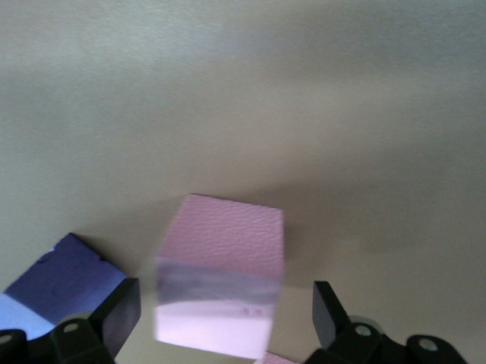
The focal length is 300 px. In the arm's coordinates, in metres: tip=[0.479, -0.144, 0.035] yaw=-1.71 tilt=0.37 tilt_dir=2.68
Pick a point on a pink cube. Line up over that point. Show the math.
Pink cube: pixel (222, 274)
Where the gripper would land: (226, 296)
Offset right in the picture: about 0.002 m
Offset up in the picture: about 0.031 m
Picture right, in the arm's axes = (cos(yaw), sin(yaw)) = (cos(-1.71), sin(-1.71)) = (-0.139, -0.990)
Picture up, in the arm's axes = (-sin(yaw), cos(yaw)) = (0.990, -0.139)
Move = offset right * picture right + offset up * picture up = 0.002 * (-0.139, -0.990) + 0.031 * (0.990, -0.139) = (0.030, -0.006) m
Target = tip + move = (0.479, -0.144) + (0.030, -0.006) = (0.509, -0.150) m
Length of the move = sqrt(0.030^2 + (-0.006)^2) = 0.031 m
Lined up before moving (within 0.02 m)? 0.031 >= 0.02, so no
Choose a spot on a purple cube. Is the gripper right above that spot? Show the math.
Purple cube: pixel (61, 282)
Where the gripper would land: (226, 296)
Offset right in the picture: about -0.114 m
Offset up in the picture: about -0.011 m (as if seen from straight overhead; perspective puts the point's pixel above the landing spot)
Picture right, in the arm's axes = (cos(yaw), sin(yaw)) = (cos(-1.71), sin(-1.71)) = (-0.139, -0.990)
Picture up, in the arm's axes = (-sin(yaw), cos(yaw)) = (0.990, -0.139)
Move = offset right * picture right + offset up * picture up = -0.114 * (-0.139, -0.990) + (-0.011) * (0.990, -0.139) = (0.005, 0.114) m
Target = tip + move = (0.479, -0.144) + (0.005, 0.114) = (0.484, -0.030) m
Length of the move = sqrt(0.005^2 + 0.114^2) = 0.114 m
Lined up (within 0.02 m)? 0.114 >= 0.02, so no
